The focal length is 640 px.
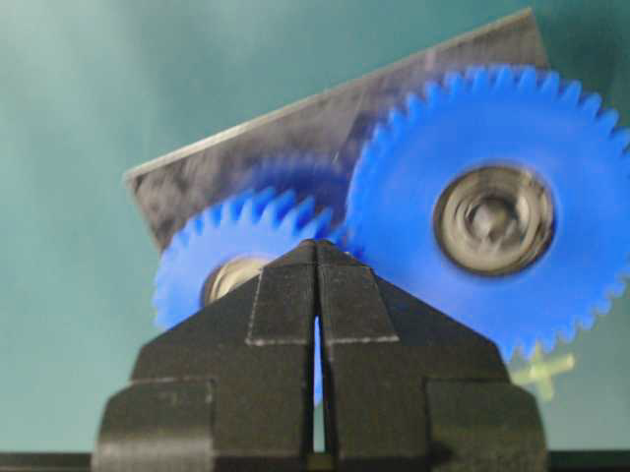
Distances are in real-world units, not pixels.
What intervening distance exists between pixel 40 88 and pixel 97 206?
0.047m

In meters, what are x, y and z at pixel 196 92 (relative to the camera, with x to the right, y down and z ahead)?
(-0.041, -0.055, 0.231)

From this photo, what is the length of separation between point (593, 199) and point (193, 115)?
0.453 feet

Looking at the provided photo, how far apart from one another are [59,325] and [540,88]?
20.6 cm

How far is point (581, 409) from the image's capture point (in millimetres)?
263

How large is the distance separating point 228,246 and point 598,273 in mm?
105

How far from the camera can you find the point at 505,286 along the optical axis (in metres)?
0.186

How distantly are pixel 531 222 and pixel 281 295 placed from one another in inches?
3.93

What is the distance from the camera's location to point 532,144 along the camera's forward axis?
17.4cm

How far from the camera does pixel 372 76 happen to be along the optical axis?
219 mm

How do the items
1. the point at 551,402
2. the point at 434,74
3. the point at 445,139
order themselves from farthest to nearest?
the point at 551,402 > the point at 434,74 > the point at 445,139

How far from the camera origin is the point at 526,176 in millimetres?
177

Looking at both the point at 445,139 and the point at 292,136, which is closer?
the point at 445,139

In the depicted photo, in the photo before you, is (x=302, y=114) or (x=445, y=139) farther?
(x=302, y=114)

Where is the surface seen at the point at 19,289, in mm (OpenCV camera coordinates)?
(-120, 18, 262)

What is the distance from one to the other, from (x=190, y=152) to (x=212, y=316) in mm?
146

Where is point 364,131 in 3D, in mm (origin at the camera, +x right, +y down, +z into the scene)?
(19, -40, 224)

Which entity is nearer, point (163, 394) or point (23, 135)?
point (163, 394)

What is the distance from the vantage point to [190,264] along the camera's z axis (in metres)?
0.185

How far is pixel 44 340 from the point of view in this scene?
0.882 ft

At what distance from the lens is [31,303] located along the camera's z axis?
0.866 feet

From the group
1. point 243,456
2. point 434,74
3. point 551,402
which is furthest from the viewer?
point 551,402

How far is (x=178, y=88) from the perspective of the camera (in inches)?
9.10
